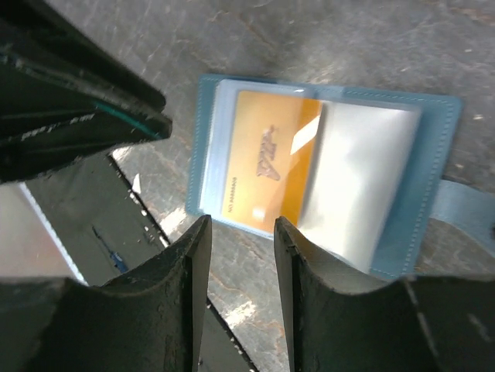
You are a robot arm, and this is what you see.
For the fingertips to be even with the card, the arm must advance 50 millimeters.
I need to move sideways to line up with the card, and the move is 14 millimeters right.
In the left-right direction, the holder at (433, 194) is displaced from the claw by 106 millimeters right.
